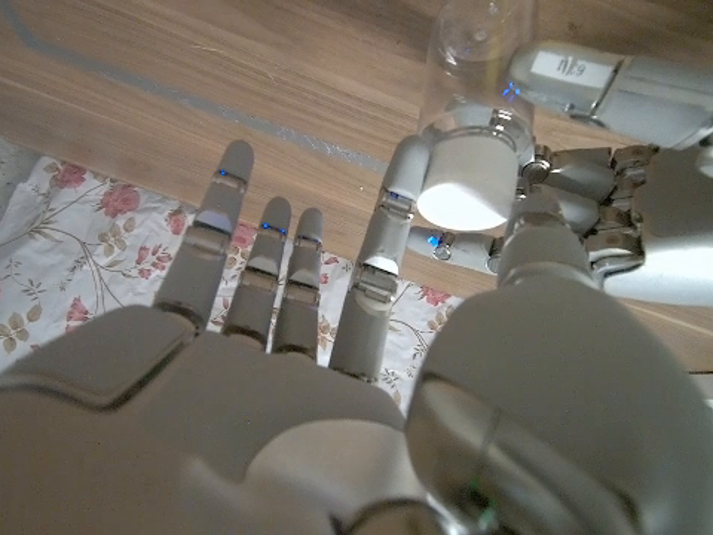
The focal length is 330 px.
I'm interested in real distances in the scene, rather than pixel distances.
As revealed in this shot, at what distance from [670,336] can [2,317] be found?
1011 millimetres

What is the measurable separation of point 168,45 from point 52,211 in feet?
1.318

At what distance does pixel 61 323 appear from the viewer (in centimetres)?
45.7

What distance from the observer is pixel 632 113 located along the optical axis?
14.4 centimetres

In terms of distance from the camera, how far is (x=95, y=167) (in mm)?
501

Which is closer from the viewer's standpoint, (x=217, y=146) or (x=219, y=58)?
(x=219, y=58)

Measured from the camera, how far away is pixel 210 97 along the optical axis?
0.316 m

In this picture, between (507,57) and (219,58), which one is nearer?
(507,57)

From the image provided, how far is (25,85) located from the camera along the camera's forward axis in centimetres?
35.9

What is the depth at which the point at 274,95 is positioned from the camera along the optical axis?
29.8 centimetres

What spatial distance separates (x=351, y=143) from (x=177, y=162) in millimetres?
260

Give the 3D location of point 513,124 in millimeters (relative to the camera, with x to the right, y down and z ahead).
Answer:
(69, -59, 156)

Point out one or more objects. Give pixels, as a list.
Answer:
- white cap (468, 182)
- medicine bottle (476, 54)

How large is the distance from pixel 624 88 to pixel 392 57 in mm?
149

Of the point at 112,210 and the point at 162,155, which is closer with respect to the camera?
the point at 162,155

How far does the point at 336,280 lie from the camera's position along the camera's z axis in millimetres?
581

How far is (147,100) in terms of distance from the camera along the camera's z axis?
1.108 ft

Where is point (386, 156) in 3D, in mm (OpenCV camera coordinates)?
(29, -101, 336)
